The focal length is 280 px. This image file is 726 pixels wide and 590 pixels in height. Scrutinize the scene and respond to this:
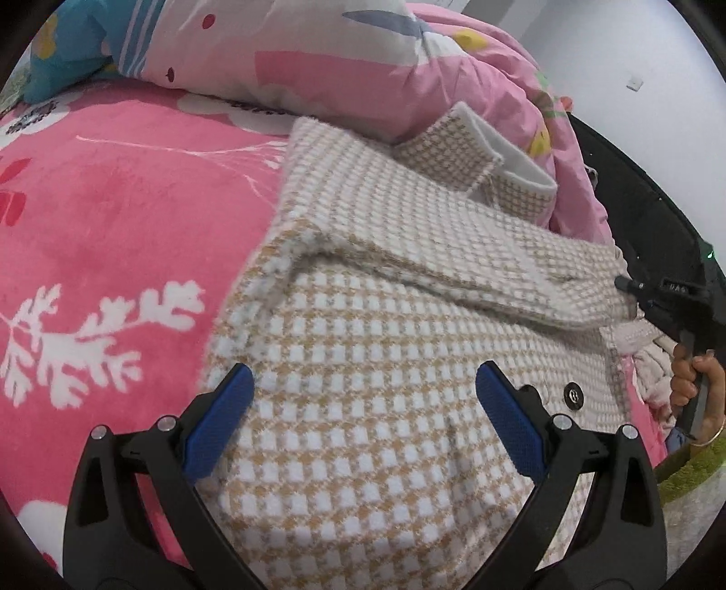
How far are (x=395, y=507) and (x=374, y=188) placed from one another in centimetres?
22.8

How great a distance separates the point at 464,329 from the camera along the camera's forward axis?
0.176m

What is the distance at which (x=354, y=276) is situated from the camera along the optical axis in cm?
16.3

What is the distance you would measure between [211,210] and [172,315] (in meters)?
0.081

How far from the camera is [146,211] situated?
0.134 metres

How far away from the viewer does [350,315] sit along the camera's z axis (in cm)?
14.7

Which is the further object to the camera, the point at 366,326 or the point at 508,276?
the point at 508,276

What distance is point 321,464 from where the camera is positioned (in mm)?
96

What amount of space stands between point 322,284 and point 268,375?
0.194 feet

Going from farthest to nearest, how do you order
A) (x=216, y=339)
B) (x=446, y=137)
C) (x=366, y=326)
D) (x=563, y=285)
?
(x=446, y=137) > (x=563, y=285) > (x=366, y=326) > (x=216, y=339)

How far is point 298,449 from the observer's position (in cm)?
9.6

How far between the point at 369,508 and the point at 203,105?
0.432 metres

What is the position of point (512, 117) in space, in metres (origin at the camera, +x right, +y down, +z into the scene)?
(0.207, -0.240, 0.296)

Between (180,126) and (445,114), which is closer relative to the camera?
(180,126)

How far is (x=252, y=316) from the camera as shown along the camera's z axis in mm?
117

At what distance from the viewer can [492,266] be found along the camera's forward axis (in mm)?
212

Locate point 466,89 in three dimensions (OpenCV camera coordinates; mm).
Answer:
(126, -249, 265)
